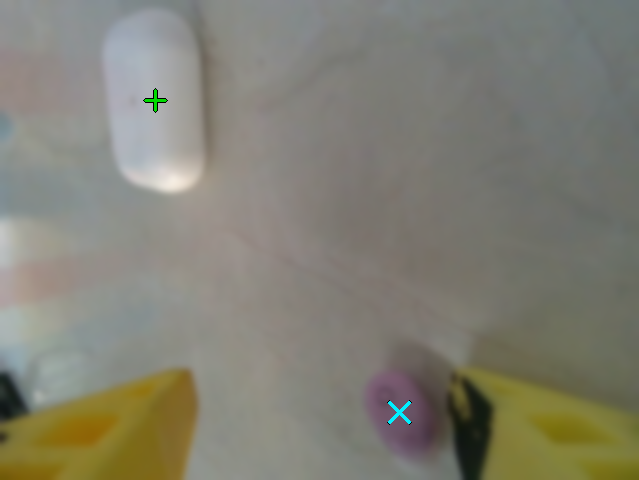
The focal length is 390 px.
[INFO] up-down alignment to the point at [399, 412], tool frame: Down: 1.1 centimetres
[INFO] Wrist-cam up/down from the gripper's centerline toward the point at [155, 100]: Up
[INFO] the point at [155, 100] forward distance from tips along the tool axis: 6.4 centimetres
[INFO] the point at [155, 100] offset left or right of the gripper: Left: 5.3 centimetres
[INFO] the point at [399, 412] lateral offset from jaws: Right: 2.0 centimetres
